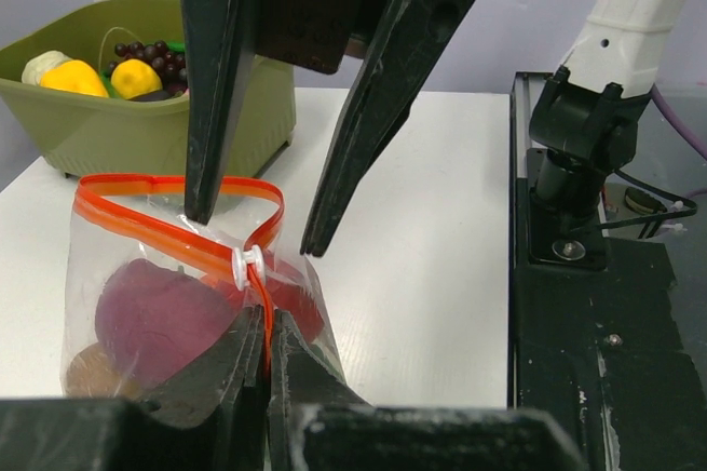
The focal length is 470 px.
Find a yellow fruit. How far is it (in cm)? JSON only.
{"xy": [136, 81], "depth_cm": 67.9}
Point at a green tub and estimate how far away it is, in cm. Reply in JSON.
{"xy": [98, 135], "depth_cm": 54.2}
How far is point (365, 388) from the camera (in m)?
0.405
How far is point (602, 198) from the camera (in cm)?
52.2
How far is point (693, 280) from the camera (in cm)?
43.3
